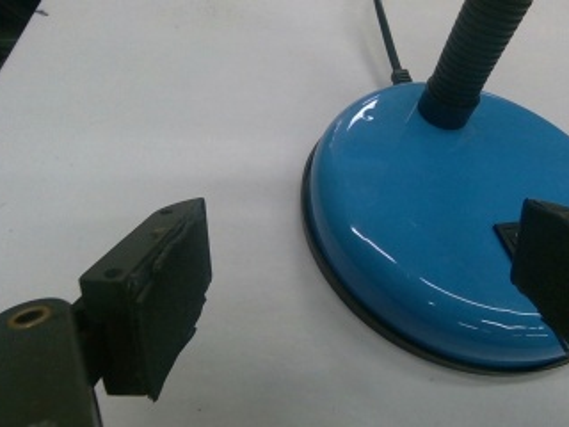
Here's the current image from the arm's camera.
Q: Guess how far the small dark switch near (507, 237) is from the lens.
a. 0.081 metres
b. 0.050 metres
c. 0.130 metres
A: c.
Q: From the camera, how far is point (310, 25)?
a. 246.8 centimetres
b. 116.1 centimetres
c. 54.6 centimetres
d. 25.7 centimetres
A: d.
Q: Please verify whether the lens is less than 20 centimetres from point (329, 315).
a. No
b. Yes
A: b.
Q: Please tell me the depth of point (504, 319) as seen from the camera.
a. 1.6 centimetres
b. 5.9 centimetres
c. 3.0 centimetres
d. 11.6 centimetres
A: d.
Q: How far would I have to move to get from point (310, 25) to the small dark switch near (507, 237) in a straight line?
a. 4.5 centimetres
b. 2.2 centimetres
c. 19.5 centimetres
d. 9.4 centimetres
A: c.
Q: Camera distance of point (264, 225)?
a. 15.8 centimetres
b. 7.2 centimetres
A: a.
